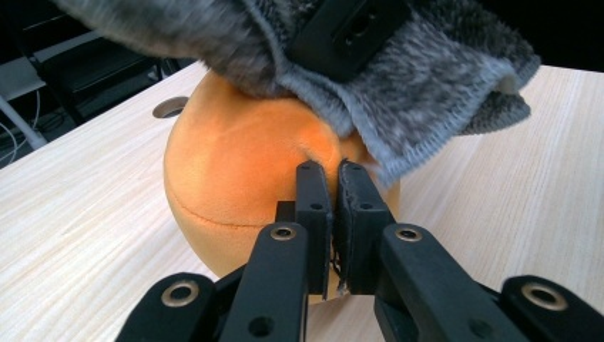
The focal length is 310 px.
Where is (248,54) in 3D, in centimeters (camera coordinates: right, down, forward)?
(-1.9, -4.1, 10.9)

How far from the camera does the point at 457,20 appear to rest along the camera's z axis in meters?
0.099

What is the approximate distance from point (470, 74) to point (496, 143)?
204mm

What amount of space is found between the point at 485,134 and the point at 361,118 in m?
0.220

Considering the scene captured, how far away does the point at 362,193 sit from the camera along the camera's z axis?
8.3 centimetres

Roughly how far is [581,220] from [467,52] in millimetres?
179

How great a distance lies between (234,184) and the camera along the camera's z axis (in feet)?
0.327

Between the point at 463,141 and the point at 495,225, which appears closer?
the point at 495,225

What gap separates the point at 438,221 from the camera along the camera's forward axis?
212 millimetres

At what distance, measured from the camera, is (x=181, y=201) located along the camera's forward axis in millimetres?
107

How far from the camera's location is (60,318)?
0.200m

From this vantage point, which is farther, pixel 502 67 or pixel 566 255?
pixel 566 255

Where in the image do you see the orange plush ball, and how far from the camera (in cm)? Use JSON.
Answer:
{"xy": [242, 193], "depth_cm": 9.9}

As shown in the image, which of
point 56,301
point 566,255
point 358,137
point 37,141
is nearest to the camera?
point 358,137

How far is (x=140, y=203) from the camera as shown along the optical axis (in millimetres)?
268

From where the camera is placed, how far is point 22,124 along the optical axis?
1548 millimetres

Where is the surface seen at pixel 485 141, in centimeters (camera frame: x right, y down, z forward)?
(15.6, -2.5, 26.2)

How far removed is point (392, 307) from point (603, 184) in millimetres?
238
